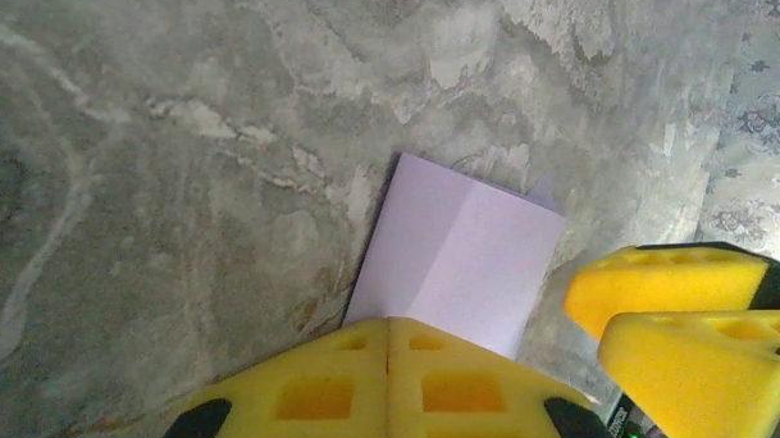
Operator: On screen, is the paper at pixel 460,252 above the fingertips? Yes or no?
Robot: Yes
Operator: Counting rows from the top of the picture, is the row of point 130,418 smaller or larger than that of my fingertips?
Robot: Larger
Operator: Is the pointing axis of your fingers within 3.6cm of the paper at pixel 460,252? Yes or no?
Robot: Yes
